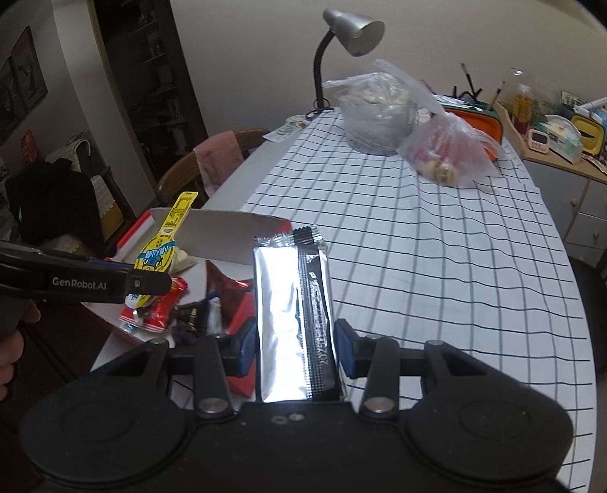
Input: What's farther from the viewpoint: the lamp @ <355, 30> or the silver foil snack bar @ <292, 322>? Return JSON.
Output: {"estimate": "lamp"}
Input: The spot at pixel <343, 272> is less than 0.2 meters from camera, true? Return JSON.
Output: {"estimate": false}
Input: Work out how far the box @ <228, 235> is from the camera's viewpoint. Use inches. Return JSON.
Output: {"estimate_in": 16.9}
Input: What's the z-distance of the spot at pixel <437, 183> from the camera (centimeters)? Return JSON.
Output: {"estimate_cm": 55.0}
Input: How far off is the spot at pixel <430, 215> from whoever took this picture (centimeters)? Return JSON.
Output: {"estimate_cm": 48.1}
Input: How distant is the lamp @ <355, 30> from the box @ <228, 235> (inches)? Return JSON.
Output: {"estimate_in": 24.0}
